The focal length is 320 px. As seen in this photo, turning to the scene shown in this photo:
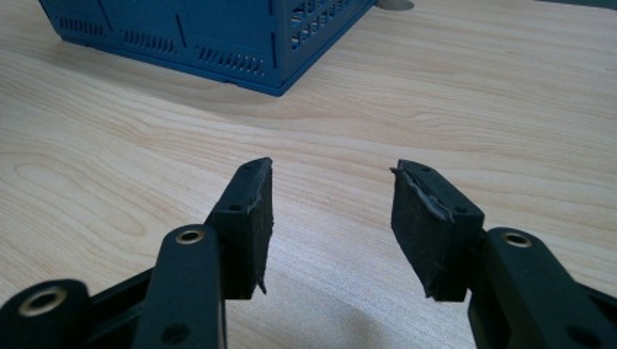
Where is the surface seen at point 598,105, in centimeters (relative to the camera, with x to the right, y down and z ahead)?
(21.2, -5.0, 22.9)

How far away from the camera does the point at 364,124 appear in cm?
21.4

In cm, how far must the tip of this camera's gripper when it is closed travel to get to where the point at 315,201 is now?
5.6

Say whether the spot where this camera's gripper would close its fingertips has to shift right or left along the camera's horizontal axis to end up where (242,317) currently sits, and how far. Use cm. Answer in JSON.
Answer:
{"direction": "left", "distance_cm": 3.5}

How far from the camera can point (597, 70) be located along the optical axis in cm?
26.5

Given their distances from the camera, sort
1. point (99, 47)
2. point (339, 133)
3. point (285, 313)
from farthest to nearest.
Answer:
point (99, 47) → point (339, 133) → point (285, 313)

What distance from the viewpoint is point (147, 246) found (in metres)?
0.148

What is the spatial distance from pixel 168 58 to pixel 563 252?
296mm

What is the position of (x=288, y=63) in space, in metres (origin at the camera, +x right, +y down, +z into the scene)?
(-0.014, -0.082, 0.232)

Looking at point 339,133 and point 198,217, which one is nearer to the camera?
point 198,217

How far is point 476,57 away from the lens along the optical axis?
0.283 m

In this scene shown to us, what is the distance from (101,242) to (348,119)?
15.9cm

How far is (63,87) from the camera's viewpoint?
24.9cm

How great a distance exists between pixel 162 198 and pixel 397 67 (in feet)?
0.695

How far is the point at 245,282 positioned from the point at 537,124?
0.227m

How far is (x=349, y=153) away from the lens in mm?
193

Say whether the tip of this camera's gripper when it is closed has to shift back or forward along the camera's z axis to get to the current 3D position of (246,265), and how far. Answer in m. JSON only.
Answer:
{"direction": "back", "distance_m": 0.036}

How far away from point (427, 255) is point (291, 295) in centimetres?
7.0

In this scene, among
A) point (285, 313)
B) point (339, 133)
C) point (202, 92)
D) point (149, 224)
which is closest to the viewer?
point (285, 313)

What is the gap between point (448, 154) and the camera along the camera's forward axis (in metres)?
0.192

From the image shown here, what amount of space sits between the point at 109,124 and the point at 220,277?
0.203m

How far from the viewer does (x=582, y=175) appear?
0.591 ft

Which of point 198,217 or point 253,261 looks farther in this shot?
point 198,217

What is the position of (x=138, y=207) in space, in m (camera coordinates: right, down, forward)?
(-0.088, 0.017, 0.165)

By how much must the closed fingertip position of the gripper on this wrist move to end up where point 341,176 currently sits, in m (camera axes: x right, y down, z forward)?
(0.010, -0.005, 0.067)

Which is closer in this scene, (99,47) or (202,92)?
(202,92)

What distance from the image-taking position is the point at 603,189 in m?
0.172
